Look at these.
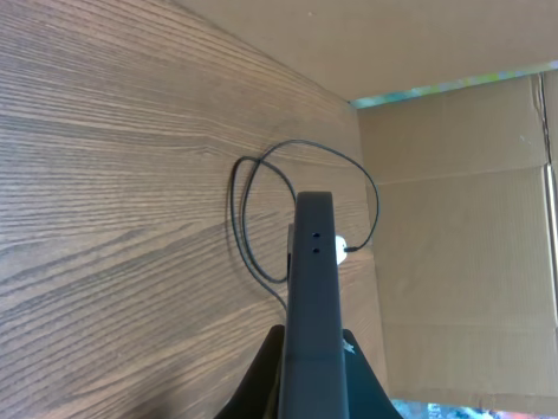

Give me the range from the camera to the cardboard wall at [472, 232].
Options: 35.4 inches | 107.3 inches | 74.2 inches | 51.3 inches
35.4 inches
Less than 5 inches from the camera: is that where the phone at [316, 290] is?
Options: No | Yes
Yes
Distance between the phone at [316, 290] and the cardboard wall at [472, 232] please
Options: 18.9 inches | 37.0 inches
37.0 inches
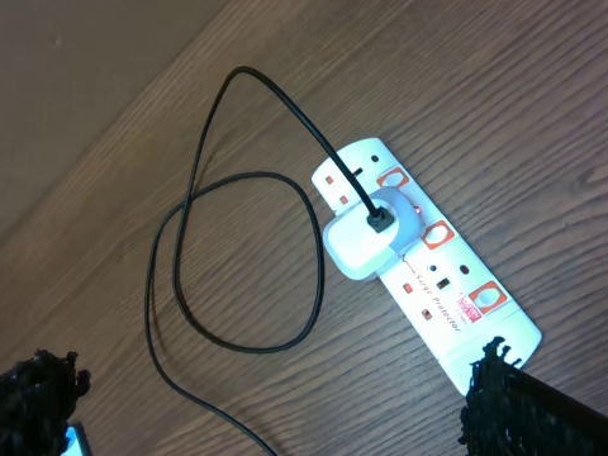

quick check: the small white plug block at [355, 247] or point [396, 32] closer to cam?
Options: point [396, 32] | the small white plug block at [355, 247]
the small white plug block at [355, 247]
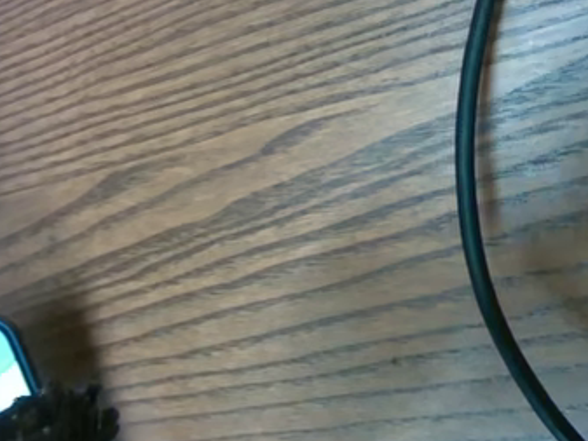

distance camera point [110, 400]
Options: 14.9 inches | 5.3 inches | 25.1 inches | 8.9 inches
8.9 inches
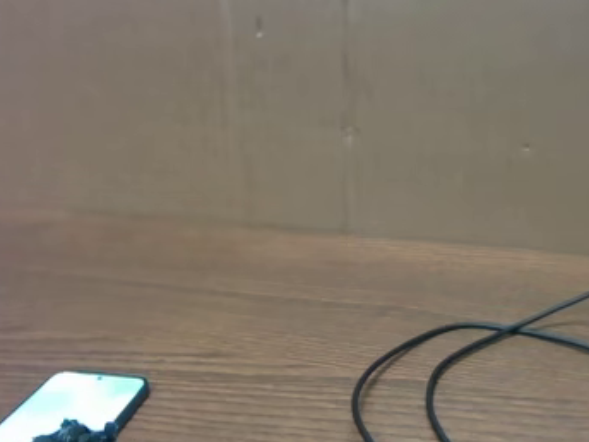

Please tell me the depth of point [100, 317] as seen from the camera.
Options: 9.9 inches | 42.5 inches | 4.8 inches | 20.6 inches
20.6 inches
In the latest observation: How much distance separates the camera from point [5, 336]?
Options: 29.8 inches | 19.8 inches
19.8 inches
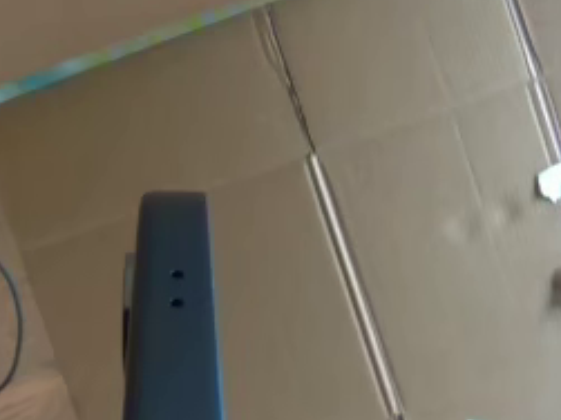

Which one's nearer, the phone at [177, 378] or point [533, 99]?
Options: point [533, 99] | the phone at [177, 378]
the phone at [177, 378]
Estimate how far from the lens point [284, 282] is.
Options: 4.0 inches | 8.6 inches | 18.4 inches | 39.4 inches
39.4 inches
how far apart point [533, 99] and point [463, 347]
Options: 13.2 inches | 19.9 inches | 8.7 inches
13.2 inches
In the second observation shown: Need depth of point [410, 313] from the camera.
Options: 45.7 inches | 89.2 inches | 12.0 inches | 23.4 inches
12.0 inches
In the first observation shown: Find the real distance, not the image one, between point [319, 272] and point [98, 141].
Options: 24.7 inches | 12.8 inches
12.8 inches
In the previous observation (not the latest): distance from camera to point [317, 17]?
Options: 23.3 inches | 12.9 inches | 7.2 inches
23.3 inches
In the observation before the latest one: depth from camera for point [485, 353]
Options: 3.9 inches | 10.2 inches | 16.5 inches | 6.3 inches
16.5 inches
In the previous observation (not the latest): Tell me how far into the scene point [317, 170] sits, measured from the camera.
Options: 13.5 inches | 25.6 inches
25.6 inches
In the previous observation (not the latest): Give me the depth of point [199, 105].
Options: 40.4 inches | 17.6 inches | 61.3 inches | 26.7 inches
26.7 inches
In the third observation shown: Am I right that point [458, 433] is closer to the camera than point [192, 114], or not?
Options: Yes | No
Yes
